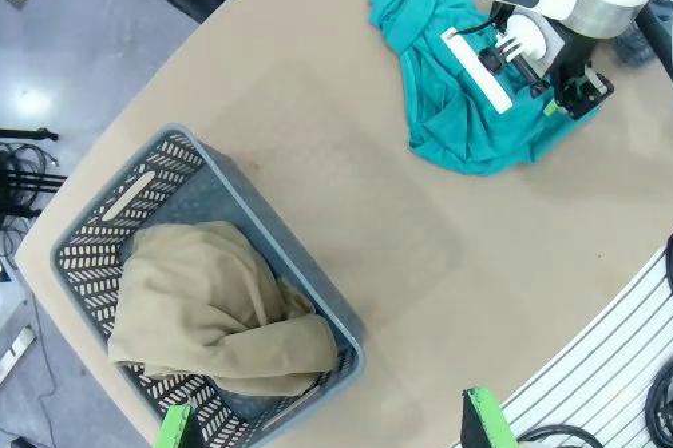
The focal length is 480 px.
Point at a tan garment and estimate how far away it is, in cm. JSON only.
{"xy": [205, 309], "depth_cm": 43.6}
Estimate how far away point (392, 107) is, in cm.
53.2
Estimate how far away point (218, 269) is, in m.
0.465
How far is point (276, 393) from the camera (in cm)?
47.4
